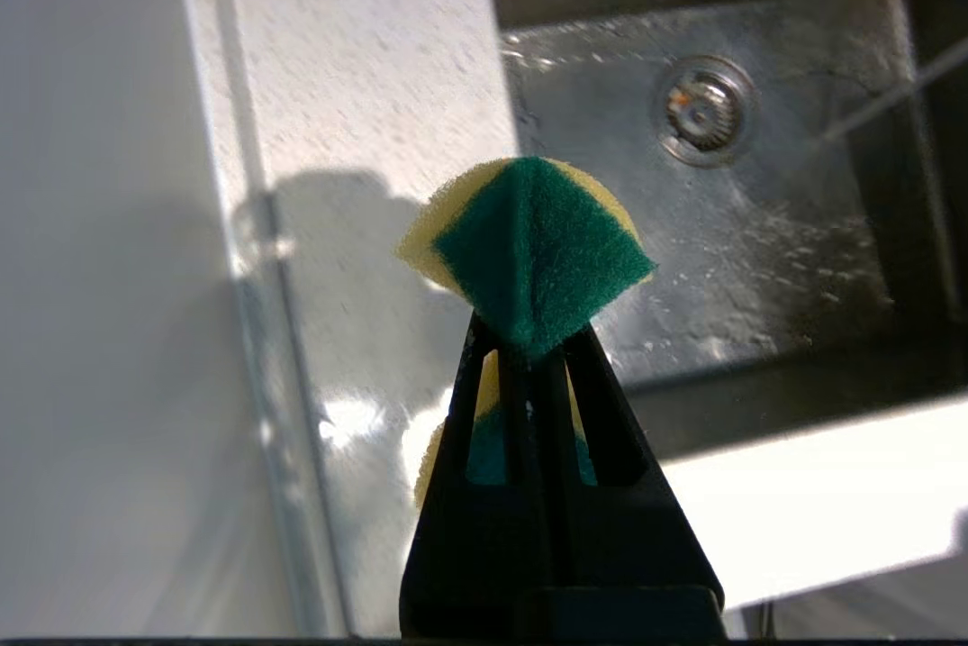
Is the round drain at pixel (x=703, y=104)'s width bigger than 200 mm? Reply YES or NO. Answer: NO
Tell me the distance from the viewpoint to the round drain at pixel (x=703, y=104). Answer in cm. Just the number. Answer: 63.0
